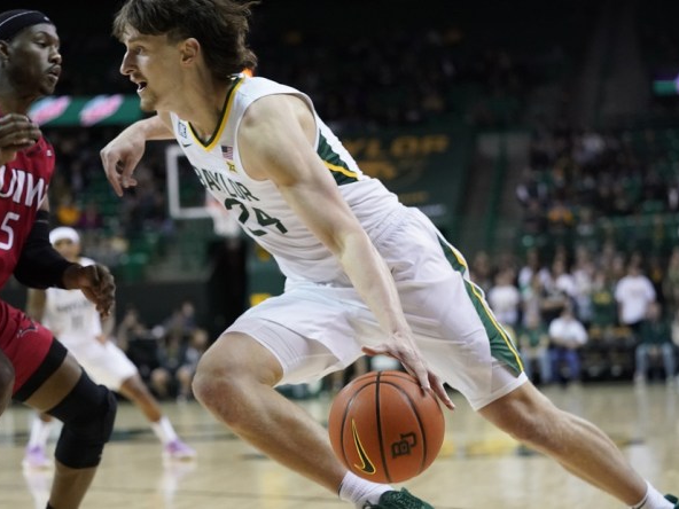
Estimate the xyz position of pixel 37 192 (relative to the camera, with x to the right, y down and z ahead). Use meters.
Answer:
(-1.21, -0.25, 4.47)

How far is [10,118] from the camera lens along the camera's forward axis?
146 inches

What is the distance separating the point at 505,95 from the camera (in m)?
24.2

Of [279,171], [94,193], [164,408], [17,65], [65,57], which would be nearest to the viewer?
[279,171]

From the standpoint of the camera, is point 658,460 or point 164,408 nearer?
point 658,460

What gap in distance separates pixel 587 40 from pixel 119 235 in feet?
40.3

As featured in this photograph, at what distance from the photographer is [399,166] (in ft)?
71.5

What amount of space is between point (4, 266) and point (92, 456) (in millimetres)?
849

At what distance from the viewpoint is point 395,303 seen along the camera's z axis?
3.42 m

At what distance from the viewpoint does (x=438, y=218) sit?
1997cm

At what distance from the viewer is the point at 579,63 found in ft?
82.9

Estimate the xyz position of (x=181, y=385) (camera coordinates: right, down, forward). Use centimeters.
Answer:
(-226, 188, 1591)

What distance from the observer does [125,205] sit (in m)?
21.1

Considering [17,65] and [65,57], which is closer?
[17,65]

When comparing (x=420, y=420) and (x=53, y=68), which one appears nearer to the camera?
(x=420, y=420)

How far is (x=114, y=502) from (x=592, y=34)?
71.0 feet

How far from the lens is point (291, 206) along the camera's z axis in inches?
139

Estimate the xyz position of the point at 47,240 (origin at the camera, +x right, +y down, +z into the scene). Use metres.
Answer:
(-1.22, -0.06, 4.64)

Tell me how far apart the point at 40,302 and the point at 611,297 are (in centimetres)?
1013

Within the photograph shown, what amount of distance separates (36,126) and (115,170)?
68 cm

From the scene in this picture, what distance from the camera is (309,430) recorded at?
3742 millimetres

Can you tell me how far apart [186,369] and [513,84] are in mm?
11909

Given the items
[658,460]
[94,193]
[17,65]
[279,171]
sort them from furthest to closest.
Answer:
[94,193]
[658,460]
[17,65]
[279,171]
